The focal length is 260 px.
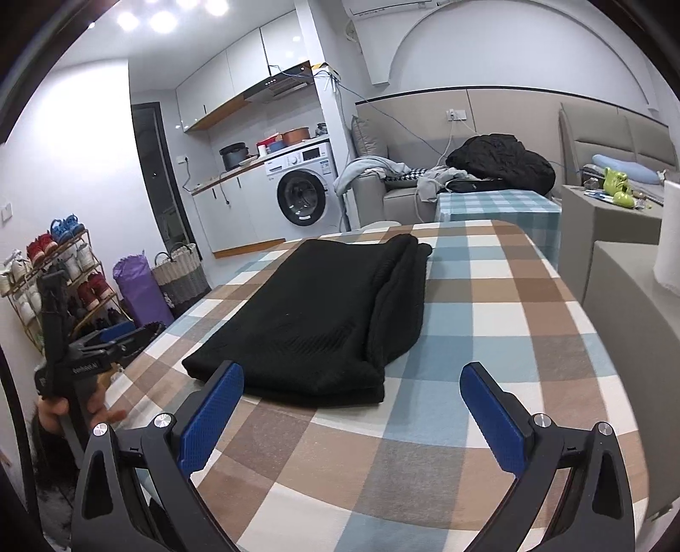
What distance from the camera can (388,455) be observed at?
171mm

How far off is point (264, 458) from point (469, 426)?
0.173 m

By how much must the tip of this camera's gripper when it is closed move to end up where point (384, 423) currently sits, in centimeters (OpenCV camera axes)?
(2.8, 7.4, 6.9)

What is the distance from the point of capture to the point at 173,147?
253.8 centimetres

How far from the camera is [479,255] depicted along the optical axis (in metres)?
0.433

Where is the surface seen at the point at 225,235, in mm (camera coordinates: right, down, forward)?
(-1606, -726, 3035)

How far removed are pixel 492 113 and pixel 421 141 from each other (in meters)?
0.923

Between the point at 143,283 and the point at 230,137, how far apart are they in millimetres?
2616

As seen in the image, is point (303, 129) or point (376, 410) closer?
point (376, 410)

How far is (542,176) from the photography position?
57.40 inches

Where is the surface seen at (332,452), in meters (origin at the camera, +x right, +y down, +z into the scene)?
(-0.014, 0.129, 0.183)

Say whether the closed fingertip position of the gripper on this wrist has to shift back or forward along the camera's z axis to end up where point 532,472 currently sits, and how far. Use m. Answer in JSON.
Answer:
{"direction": "back", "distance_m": 0.086}

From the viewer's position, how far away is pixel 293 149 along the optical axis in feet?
7.409

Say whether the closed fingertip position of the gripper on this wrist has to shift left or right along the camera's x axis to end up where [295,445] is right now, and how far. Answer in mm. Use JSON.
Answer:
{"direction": "left", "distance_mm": 48}

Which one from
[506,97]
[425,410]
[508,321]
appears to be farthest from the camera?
[506,97]

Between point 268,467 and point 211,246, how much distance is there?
3684 mm

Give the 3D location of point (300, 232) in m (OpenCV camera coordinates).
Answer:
(-0.518, -0.617, 2.657)

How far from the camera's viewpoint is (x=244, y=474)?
0.554ft

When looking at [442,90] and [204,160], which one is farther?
[204,160]

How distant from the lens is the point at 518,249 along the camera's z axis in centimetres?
42.0

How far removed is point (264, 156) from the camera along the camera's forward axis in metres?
2.369

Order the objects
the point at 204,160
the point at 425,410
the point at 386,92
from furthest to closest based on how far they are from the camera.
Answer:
the point at 204,160 → the point at 386,92 → the point at 425,410

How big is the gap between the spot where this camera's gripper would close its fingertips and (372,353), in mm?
109

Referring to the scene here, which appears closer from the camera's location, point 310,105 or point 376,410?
point 376,410

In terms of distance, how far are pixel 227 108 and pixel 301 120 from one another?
1079 mm

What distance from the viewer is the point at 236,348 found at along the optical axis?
306 mm

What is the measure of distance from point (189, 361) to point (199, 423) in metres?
0.286
